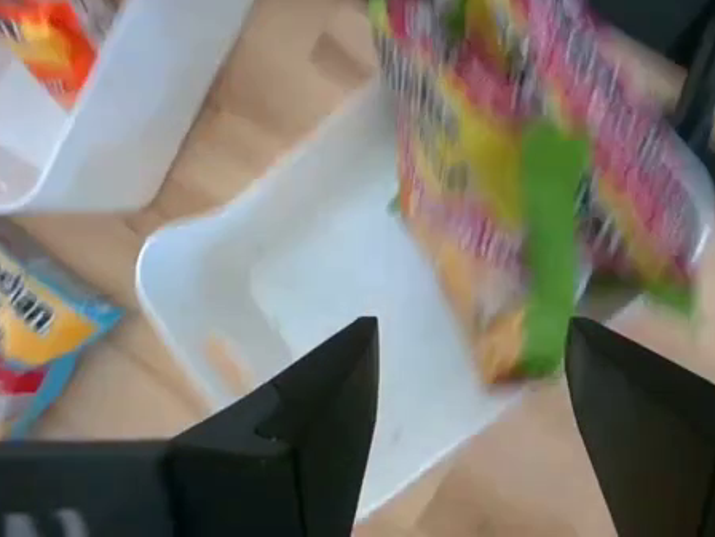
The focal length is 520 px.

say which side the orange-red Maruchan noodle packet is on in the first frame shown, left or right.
left
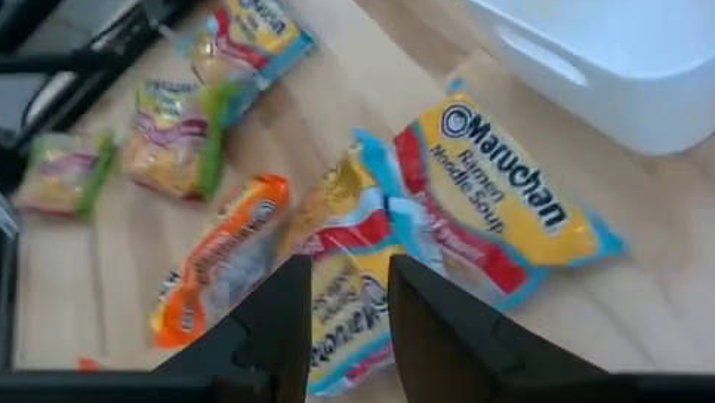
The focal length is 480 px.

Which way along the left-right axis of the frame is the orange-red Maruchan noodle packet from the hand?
left
